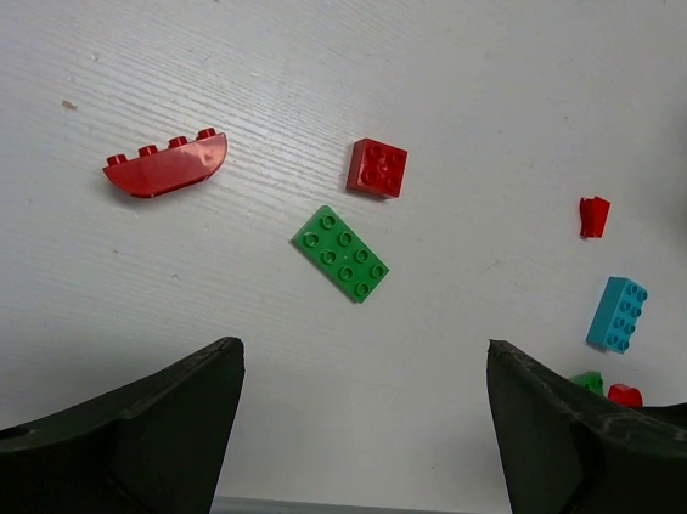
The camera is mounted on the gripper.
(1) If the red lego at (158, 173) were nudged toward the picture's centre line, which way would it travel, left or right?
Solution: right
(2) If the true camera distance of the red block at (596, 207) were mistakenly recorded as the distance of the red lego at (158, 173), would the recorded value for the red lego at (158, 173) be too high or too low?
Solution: too high
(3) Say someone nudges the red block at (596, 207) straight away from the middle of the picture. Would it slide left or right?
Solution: right
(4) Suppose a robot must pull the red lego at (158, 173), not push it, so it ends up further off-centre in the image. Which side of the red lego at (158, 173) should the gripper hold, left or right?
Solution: left
